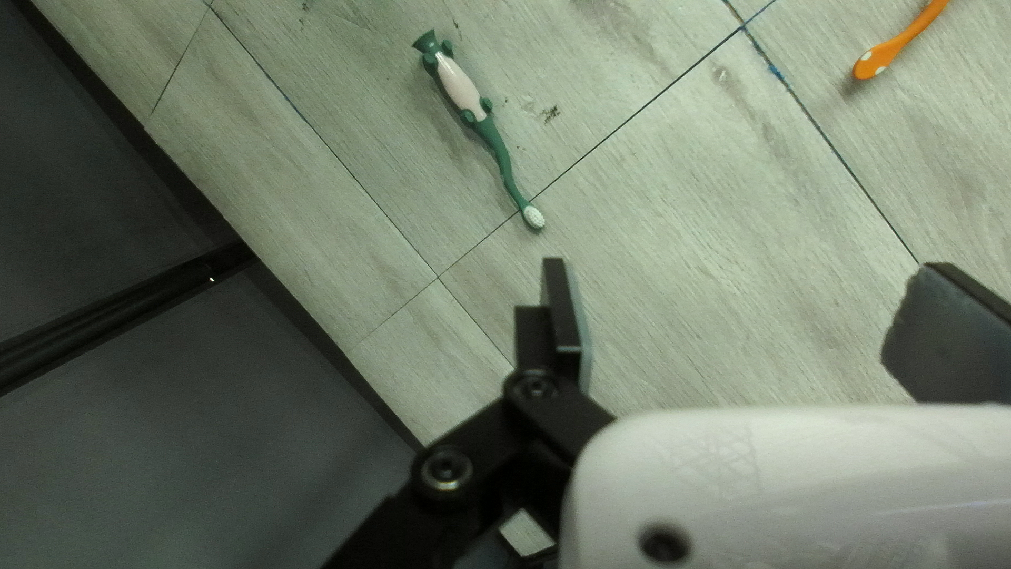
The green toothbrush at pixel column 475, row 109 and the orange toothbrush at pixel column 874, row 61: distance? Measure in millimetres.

Estimated: 258 millimetres.

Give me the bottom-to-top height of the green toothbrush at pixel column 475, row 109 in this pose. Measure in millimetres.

It stands 19 millimetres high.

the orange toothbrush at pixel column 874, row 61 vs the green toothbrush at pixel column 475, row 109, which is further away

The green toothbrush, it's more distant.

